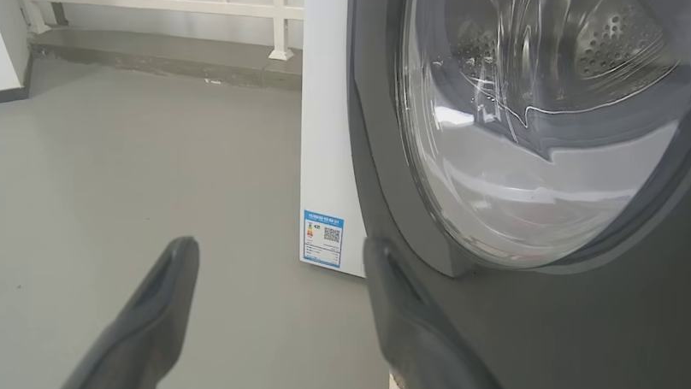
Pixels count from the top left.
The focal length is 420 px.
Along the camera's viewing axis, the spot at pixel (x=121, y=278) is 70 cm out.
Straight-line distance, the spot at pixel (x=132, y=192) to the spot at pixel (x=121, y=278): 27 cm.
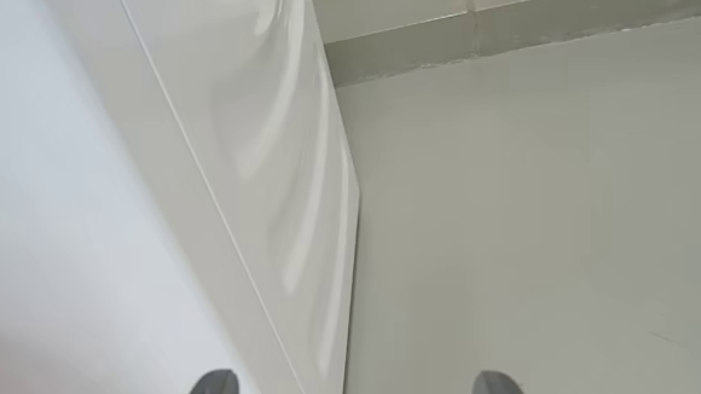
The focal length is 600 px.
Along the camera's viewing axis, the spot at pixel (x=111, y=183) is 24 cm out.
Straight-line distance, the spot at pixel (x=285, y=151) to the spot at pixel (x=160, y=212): 20 cm.
